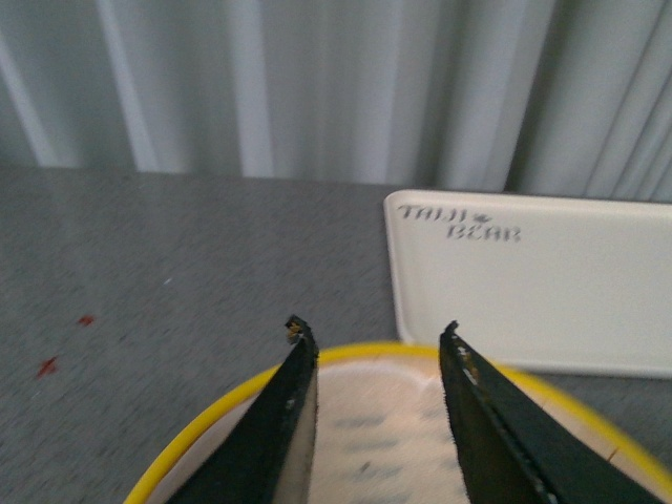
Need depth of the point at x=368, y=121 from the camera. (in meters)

Its depth is about 0.512m.

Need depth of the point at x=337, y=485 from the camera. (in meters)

Its depth is about 0.189m.

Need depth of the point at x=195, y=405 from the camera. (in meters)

Its depth is about 0.257m.

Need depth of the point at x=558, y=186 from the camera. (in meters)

Its depth is about 0.536m.

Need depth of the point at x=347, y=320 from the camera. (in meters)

Its depth is about 0.335m.

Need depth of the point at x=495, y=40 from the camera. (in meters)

Its depth is about 0.448m.

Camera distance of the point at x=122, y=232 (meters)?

0.440m from the camera.

